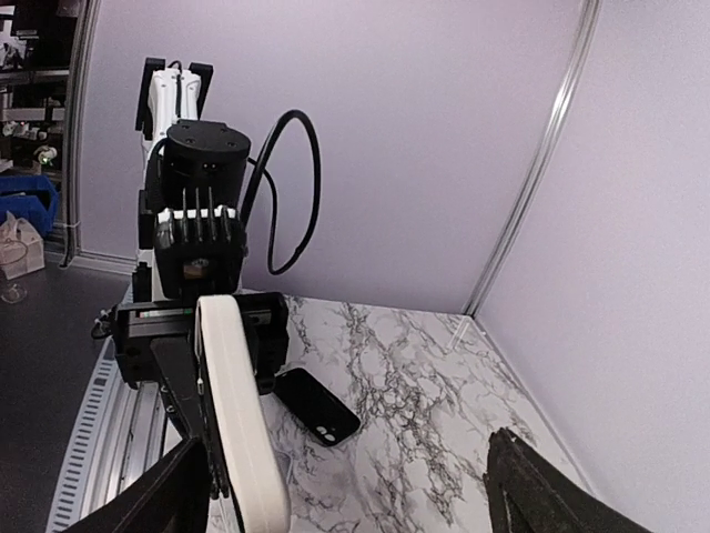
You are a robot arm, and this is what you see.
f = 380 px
What's the depth of the spot at (290, 240) in this frame? (in inches)
Answer: 32.8
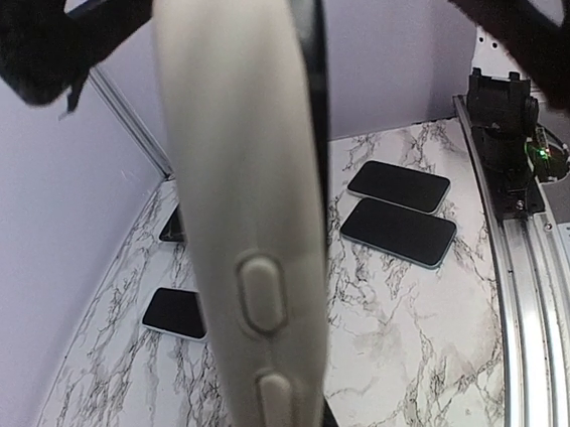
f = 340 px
What's the depth of the spot at (473, 405) in this frame? (in inches)
Answer: 9.7
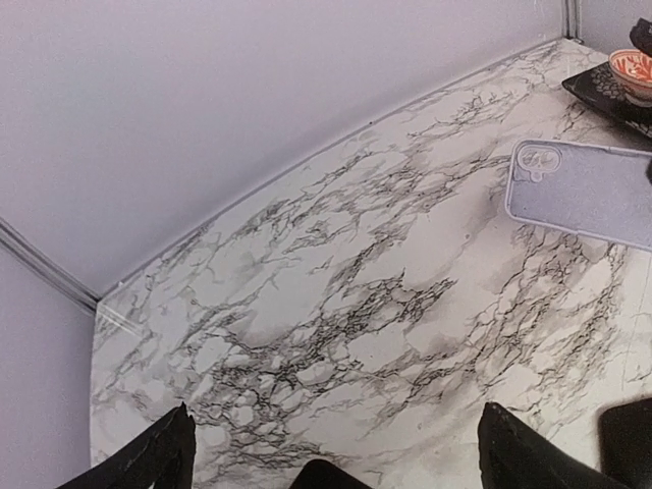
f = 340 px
What's the depth of the spot at (228, 370) in this frame? (in inches)
Answer: 14.3
